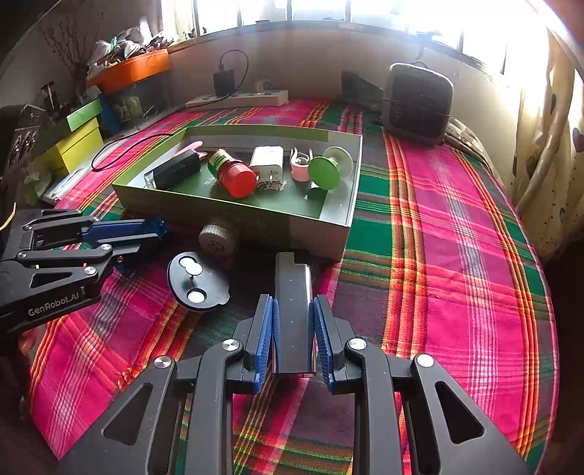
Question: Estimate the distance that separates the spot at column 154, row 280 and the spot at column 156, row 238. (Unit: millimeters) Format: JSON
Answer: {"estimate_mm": 33}

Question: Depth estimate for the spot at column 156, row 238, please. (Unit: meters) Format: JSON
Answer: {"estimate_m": 0.142}

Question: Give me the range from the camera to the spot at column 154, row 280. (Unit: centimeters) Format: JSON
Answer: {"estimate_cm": 14.8}

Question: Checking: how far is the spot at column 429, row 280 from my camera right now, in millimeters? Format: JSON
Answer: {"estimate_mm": 144}

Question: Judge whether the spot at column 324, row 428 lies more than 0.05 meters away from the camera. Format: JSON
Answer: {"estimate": true}

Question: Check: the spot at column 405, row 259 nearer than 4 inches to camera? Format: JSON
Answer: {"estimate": false}

